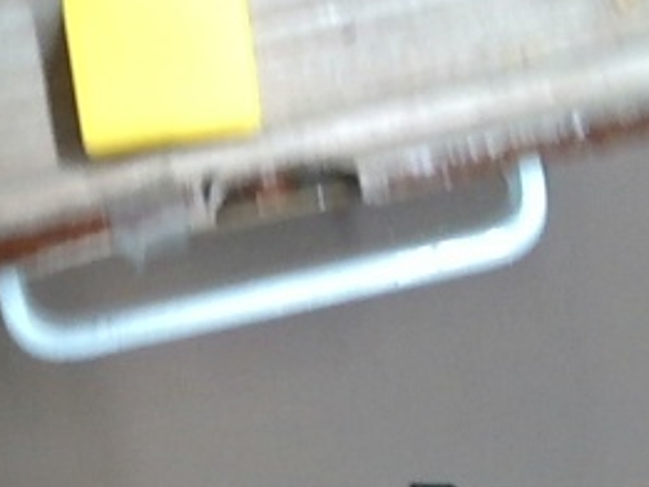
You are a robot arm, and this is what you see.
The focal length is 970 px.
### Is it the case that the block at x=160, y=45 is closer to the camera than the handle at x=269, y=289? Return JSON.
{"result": true}

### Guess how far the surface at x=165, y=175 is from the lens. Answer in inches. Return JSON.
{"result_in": 10.6}

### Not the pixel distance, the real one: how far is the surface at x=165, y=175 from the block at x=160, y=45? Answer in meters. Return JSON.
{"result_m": 0.036}

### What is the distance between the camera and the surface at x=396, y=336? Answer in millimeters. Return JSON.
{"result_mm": 463}

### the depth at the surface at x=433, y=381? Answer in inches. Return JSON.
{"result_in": 18.5}

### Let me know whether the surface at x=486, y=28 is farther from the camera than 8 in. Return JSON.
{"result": true}

